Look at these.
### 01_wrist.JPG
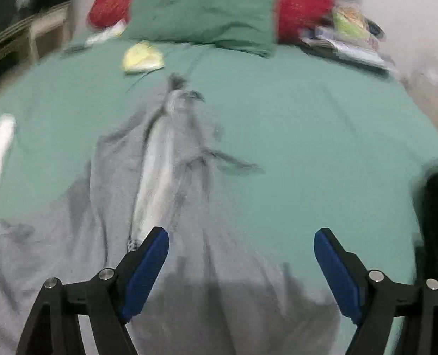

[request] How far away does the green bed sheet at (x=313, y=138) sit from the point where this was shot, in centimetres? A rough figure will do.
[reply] 30 cm
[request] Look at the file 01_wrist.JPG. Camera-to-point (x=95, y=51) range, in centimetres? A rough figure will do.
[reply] 58 cm
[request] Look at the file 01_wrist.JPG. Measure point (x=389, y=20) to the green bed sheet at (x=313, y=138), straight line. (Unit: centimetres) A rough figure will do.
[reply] 158 cm
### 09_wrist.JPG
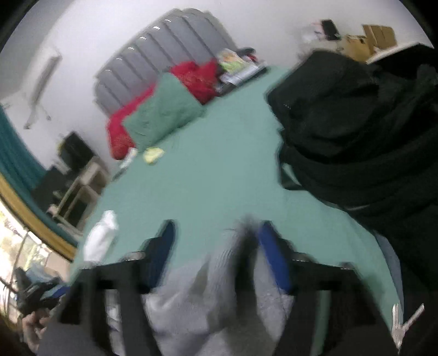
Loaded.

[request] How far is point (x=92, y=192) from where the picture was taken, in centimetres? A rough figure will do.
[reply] 151 cm
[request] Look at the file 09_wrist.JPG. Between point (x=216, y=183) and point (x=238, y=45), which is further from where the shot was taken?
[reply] point (x=238, y=45)
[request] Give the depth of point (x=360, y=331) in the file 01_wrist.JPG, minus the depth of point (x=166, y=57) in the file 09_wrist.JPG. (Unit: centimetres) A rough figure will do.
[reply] -115 cm
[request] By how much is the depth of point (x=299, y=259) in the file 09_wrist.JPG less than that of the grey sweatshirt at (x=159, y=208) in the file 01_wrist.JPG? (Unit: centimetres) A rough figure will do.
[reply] 14 cm
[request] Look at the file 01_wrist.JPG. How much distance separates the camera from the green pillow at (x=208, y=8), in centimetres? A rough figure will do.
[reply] 52 cm
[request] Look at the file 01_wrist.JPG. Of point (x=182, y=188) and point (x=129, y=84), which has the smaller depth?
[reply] point (x=182, y=188)
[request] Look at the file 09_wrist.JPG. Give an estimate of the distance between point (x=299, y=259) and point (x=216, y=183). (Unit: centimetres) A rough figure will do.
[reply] 33 cm
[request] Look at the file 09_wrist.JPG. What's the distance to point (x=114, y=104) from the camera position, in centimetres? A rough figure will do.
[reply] 138 cm
